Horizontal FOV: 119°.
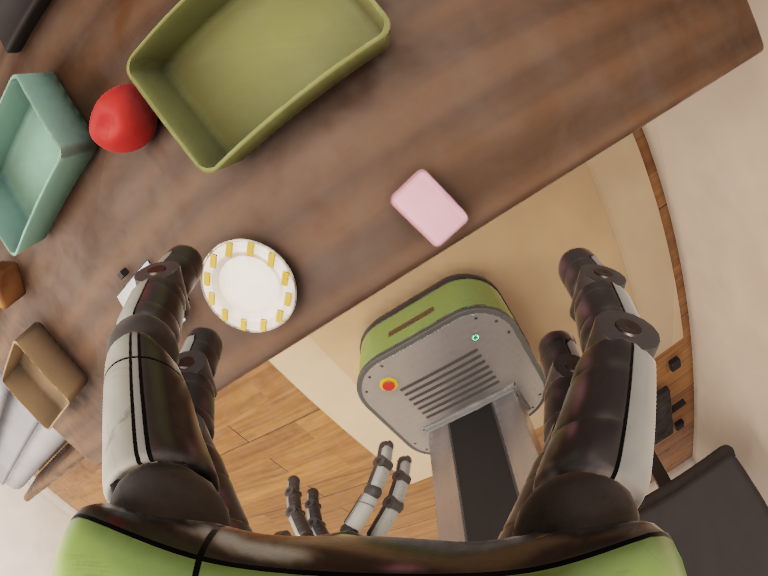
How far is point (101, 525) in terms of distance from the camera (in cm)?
2.6

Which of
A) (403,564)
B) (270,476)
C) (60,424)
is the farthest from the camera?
(270,476)

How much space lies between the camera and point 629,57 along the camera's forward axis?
0.182m

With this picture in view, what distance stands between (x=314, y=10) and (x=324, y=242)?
0.155m

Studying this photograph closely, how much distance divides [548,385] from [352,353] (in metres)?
1.102

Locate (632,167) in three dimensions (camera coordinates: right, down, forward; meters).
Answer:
(0.752, -0.364, 0.901)

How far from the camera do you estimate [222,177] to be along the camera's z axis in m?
0.227

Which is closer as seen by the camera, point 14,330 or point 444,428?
point 14,330

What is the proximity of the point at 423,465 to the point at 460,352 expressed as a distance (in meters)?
0.870

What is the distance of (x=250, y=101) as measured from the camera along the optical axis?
20.2 centimetres

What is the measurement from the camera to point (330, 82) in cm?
18.1

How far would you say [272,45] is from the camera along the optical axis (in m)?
0.186

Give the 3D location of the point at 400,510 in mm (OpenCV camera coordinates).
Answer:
(18, 243, 353)

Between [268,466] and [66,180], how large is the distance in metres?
1.665

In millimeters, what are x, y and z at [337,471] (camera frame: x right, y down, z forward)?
(-214, 844, 1548)

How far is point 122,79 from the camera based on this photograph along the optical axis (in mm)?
190

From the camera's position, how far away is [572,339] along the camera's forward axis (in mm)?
137

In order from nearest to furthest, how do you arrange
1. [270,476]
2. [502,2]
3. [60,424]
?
[502,2]
[60,424]
[270,476]

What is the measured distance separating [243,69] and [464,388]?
902 millimetres

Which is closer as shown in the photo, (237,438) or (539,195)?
(539,195)

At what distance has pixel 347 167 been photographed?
22.6cm

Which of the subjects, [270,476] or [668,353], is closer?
[668,353]

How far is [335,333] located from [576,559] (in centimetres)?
115.4
